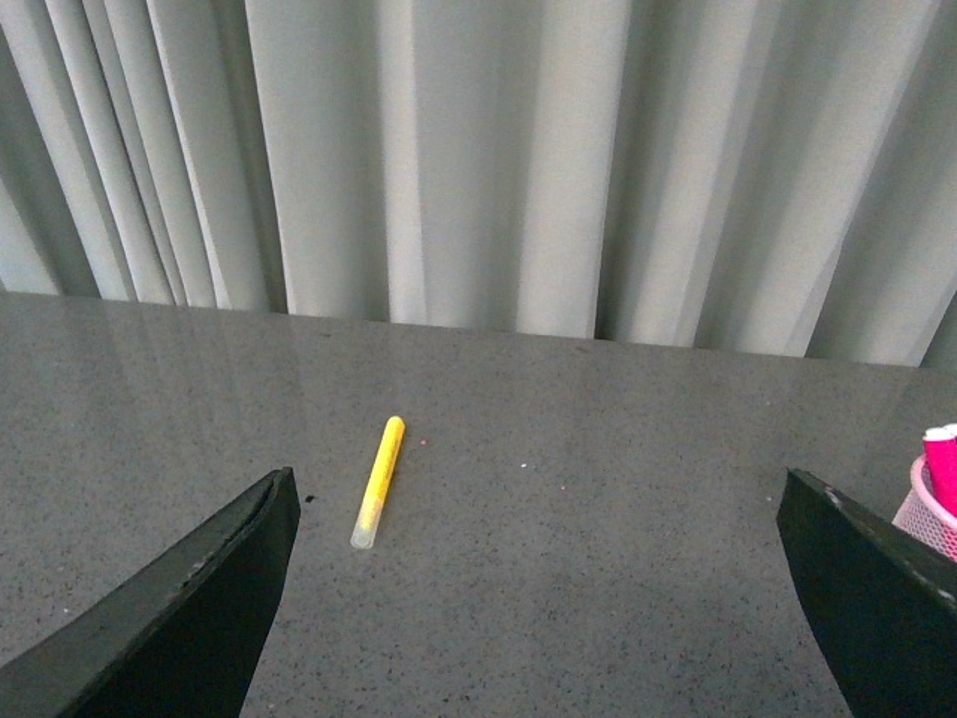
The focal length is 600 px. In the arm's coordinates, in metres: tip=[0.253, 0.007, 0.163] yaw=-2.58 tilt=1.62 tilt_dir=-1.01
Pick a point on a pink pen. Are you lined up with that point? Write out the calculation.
Pink pen: pixel (938, 440)
Where the gripper would land if lowered straight down: below the picture
Error right in the picture ≈ 0.262 m
Error up in the picture ≈ 0.205 m
Picture right, in the arm's axes = (cos(yaw), sin(yaw)) = (cos(-2.58), sin(-2.58)) = (-0.846, -0.533)
Picture up, in the arm's axes = (-sin(yaw), cos(yaw)) = (0.533, -0.846)
Move = error right × picture right + error up × picture up = 0.262 × (-0.846, -0.533) + 0.205 × (0.533, -0.846) = (-0.112, -0.313) m
Goal = tip + move = (0.253, 0.007) + (-0.112, -0.313) = (0.141, -0.306) m
Length of the move = √((-0.112)² + (-0.313)²) = 0.332 m
Lined up (within 0.02 m)? 0.332 ≥ 0.02, so no
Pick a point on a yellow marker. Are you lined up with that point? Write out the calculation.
Yellow marker: pixel (364, 534)
Where the gripper would land if lowered straight down: below the picture
Error right in the picture ≈ -0.080 m
Error up in the picture ≈ 0.230 m
Picture right, in the arm's axes = (cos(yaw), sin(yaw)) = (cos(-2.58), sin(-2.58)) = (-0.846, -0.533)
Picture up, in the arm's axes = (-sin(yaw), cos(yaw)) = (0.533, -0.846)
Move = error right × picture right + error up × picture up = -0.080 × (-0.846, -0.533) + 0.230 × (0.533, -0.846) = (0.190, -0.152) m
Goal = tip + move = (0.253, 0.007) + (0.190, -0.152) = (0.443, -0.145) m
Length of the move = √(0.190² + (-0.152)²) = 0.243 m
Lined up (within 0.02 m)? 0.243 ≥ 0.02, so no
